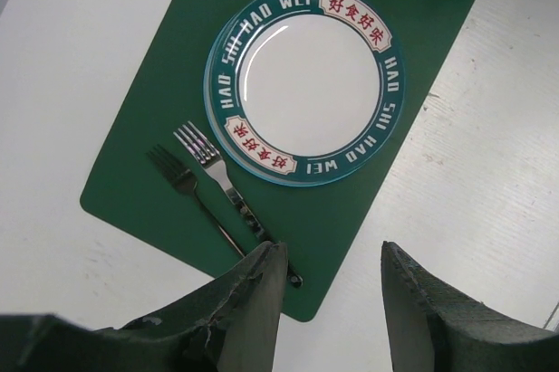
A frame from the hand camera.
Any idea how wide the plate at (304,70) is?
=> approximately 0.209 meters
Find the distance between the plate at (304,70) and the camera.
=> approximately 0.412 meters
